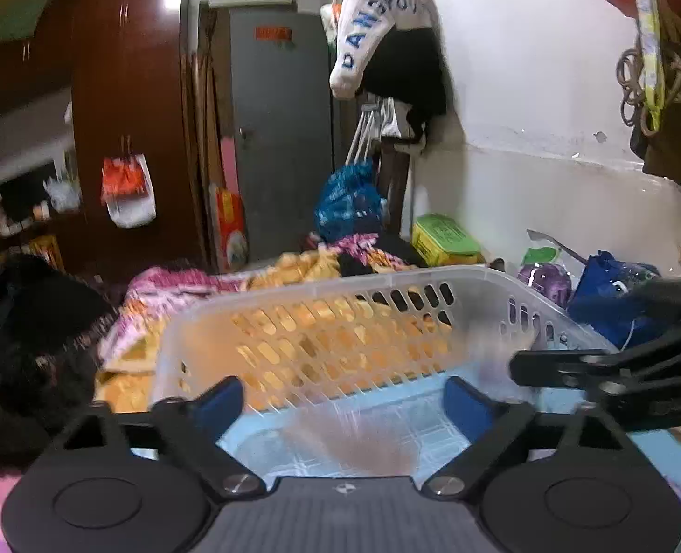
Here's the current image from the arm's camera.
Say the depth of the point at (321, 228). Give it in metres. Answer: 1.533
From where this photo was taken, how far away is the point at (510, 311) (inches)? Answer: 10.7
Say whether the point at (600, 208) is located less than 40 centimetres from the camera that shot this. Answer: no
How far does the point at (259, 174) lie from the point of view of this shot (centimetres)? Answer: 246.1
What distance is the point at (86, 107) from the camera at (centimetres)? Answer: 158.2
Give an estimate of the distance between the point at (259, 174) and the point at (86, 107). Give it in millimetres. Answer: 1385
